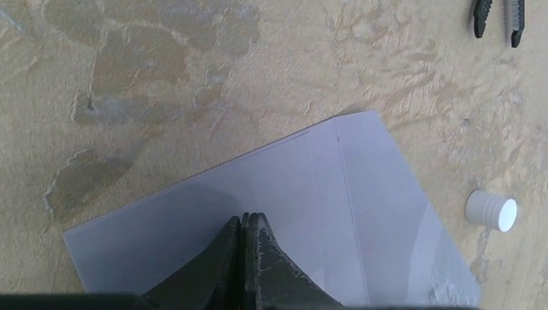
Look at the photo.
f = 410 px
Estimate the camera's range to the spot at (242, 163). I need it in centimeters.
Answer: 15.0 centimeters
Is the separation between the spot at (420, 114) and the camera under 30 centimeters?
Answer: yes
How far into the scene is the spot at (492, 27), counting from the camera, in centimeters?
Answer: 23.5 centimeters
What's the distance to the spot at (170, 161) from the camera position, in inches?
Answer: 5.3 inches
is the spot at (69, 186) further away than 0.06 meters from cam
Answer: yes
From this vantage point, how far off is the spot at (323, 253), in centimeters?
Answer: 17.9 centimeters
